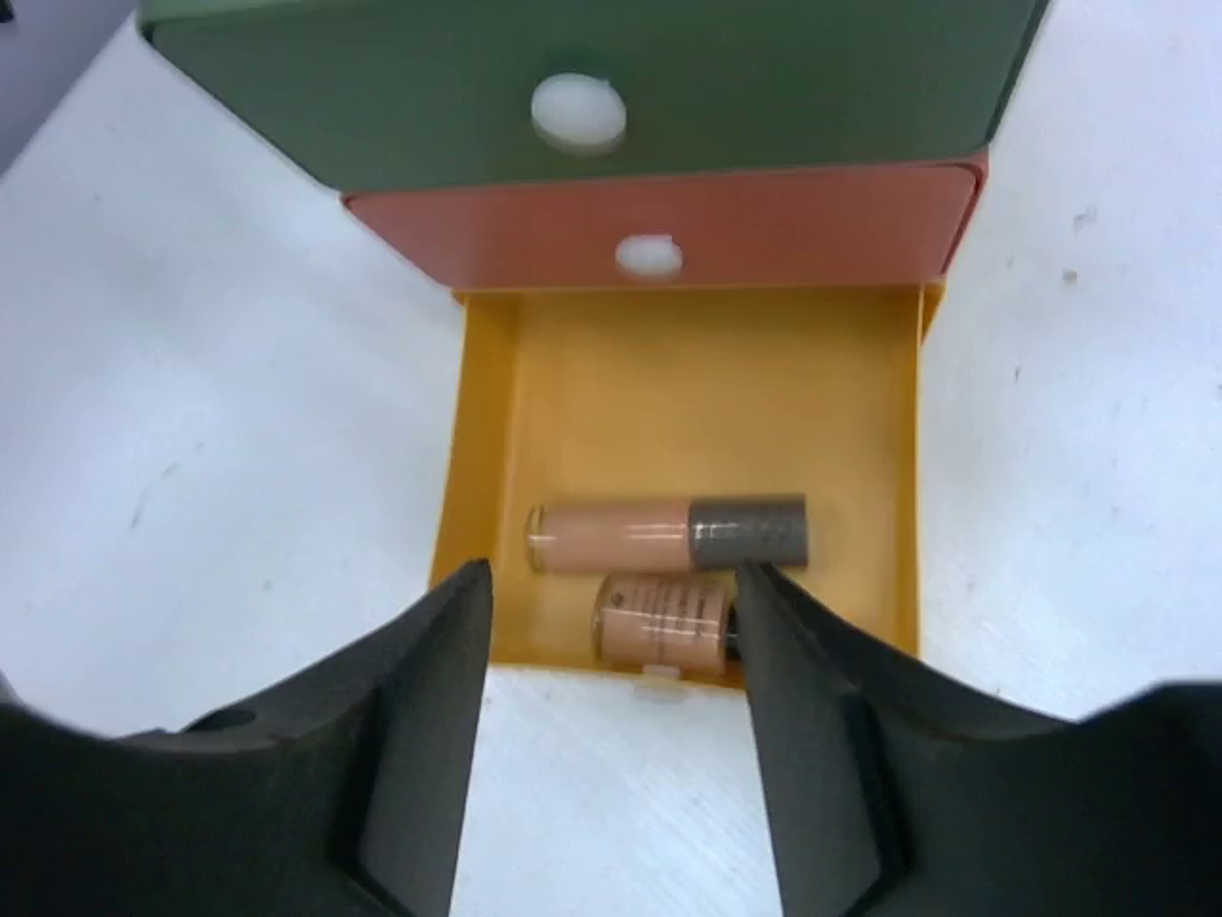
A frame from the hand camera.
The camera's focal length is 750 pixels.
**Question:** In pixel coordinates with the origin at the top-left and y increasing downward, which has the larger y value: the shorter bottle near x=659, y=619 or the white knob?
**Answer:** The shorter bottle.

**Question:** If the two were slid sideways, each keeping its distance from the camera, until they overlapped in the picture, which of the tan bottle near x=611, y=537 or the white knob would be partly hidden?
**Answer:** The tan bottle.

